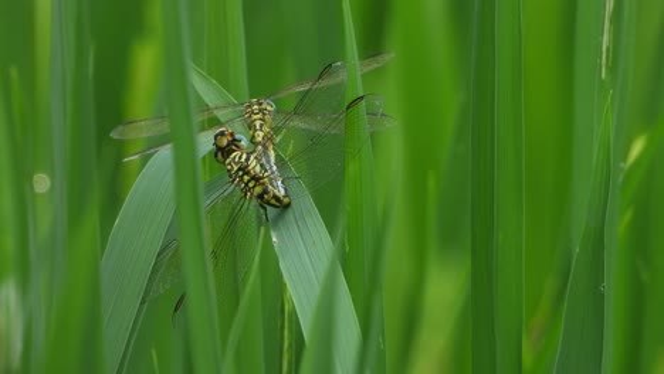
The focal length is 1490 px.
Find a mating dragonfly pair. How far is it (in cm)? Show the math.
Pixel: (270, 153)
Opposite edges: (145, 292), (389, 57)
Size in the image = √((389 - 145)² + (292 - 57)²) = 339 px
Physical size ≈ 8.0 cm
Depth = focal length × physical size / size in the image = 1490 × 8.0 / 339 = 35.2 cm
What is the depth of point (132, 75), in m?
0.40
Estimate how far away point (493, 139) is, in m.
0.30
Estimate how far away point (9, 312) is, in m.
0.34
